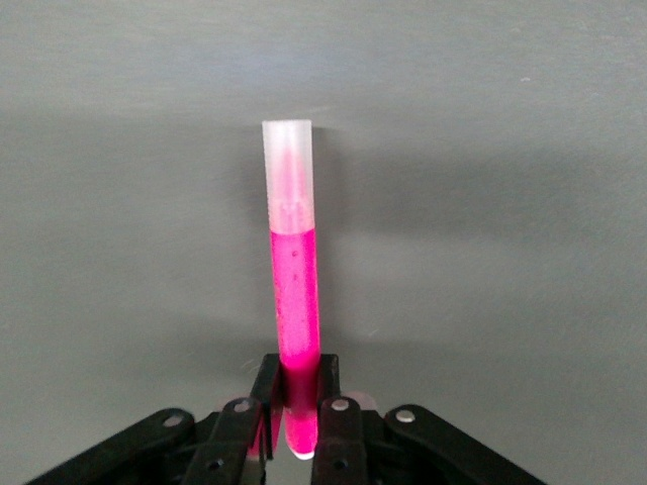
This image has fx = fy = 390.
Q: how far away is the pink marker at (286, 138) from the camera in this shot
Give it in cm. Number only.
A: 12.0
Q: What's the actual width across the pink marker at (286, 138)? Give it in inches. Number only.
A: 0.6
